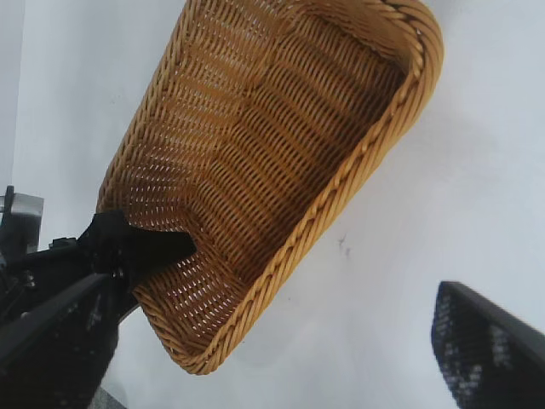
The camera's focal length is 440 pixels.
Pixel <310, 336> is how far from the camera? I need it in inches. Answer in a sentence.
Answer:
Pixel <310, 336> appears at a camera distance of 13.8 in.
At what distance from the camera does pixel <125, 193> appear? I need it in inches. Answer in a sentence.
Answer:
Seen from the camera, pixel <125, 193> lies at a depth of 14.6 in.
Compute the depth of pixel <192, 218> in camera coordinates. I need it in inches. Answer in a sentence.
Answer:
From the lens, pixel <192, 218> is about 16.4 in away.
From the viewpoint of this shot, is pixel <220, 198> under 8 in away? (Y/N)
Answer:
N.
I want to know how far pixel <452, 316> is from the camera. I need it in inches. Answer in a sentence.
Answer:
From the lens, pixel <452, 316> is about 4.3 in away.
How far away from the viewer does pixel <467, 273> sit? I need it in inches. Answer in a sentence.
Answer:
The depth at pixel <467, 273> is 11.0 in.
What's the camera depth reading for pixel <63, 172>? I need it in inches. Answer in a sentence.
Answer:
The estimated depth of pixel <63, 172> from the camera is 22.3 in.
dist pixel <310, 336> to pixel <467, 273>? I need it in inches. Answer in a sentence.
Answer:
The distance separating pixel <310, 336> and pixel <467, 273> is roughly 5.3 in.
